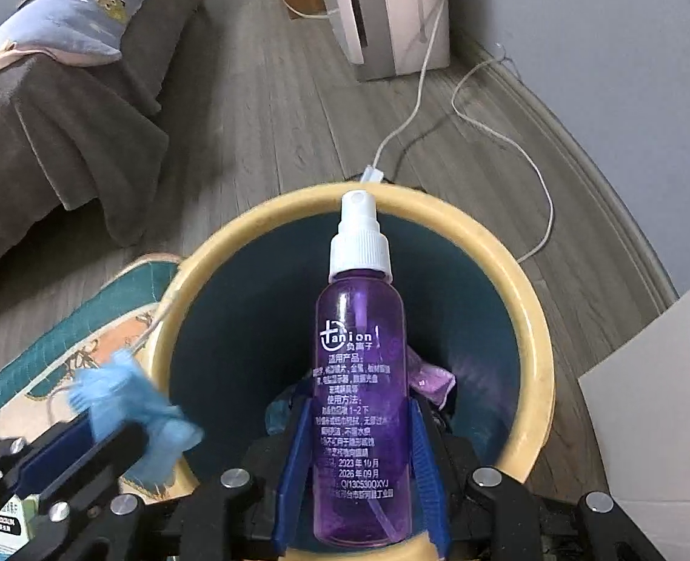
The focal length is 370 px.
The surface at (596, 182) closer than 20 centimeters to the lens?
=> no
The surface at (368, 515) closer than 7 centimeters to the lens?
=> no
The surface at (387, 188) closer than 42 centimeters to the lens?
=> yes
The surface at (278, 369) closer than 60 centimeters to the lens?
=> yes
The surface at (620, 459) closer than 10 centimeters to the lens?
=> no
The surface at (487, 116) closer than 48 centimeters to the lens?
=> no
